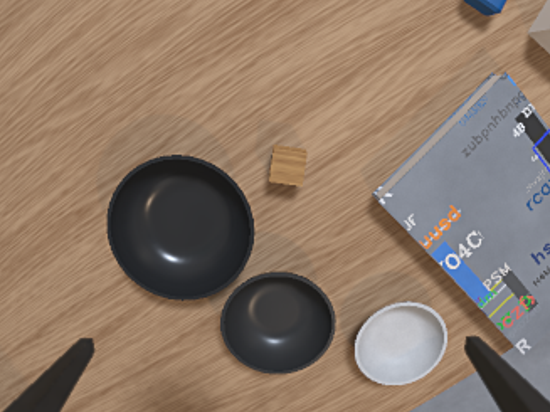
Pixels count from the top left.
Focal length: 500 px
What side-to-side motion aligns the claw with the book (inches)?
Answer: 7.0 right
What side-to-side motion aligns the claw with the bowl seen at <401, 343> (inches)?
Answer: 4.1 right
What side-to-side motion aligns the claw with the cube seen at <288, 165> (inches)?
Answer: 0.3 right
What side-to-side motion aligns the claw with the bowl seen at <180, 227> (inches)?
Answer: 3.0 left
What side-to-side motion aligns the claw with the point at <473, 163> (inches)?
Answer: 5.7 right
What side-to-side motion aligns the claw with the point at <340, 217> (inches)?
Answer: 1.9 right
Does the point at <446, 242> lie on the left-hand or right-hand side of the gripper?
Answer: right
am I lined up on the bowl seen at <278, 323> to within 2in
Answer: No.
